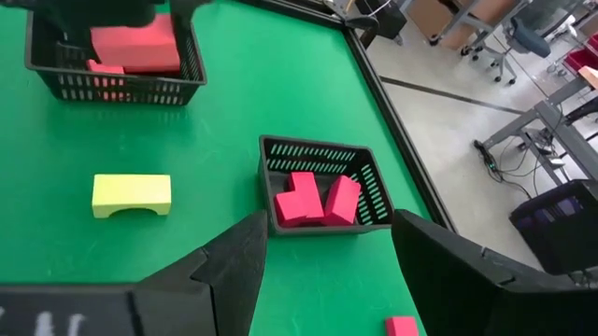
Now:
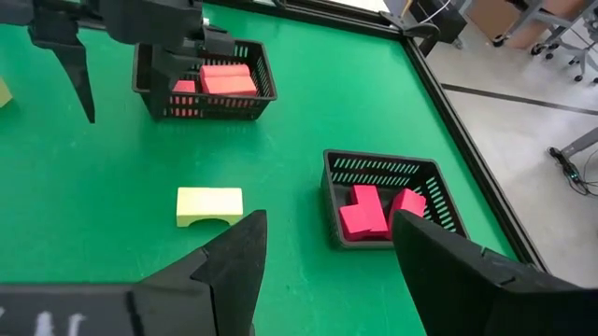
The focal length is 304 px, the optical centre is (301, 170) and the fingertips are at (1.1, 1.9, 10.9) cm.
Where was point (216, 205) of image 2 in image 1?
[141, 193]
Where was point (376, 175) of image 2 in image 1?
[313, 161]
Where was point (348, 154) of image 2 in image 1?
[285, 140]
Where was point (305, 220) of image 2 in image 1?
[240, 208]
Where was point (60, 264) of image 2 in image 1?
out of view
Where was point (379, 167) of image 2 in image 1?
[317, 154]
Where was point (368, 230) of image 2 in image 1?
[304, 216]
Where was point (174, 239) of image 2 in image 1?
[91, 231]
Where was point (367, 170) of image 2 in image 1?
[305, 157]
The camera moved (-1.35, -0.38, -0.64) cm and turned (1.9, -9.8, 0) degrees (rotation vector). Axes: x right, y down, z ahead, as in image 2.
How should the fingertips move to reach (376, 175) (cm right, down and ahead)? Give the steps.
Same point in image 1: (313, 161)
Lens distortion: small
Without the rotation = (313, 161) rotated by (-1.9, 9.8, 0) degrees = (366, 171)
Shift in x = 366 - 376 = -10 px
Pixels from centre = 366 - 301 = 65 px
Depth = (focal length * move right - pixels from centre * move ahead) / shift = (304 * (-1.35) - 65 * (-0.64)) / (-10) = (-410.4 - (-41.6)) / (-10) = -368.8 / (-10) = 36.9 cm
Right of the camera = (x - centre x) * depth / focal length = (376 - 301) * 36.9 / 304 = 9.1 cm
Down from the camera = (y - centre y) * depth / focal length = (175 - 170) * 36.9 / 304 = 0.6 cm
Offset = (right, down, depth) - fingertips = (9.1, 0.6, 36.9) - (1.1, 1.9, 10.9) = (8.0, -1.3, 26.0) cm
Would closing now pinch that exact spot? no
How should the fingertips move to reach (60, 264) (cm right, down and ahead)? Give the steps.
Same point in image 1: out of view, so can't triangulate
Depth by eye ~ 23.6 cm
Right of the camera ~ -19.0 cm
Down from the camera ~ 7.4 cm
Offset = (right, down, depth) - fingertips = (-19.0, 7.4, 23.6) - (1.1, 1.9, 10.9) = (-20.1, 5.5, 12.7) cm
Would closing now pinch that exact spot? no
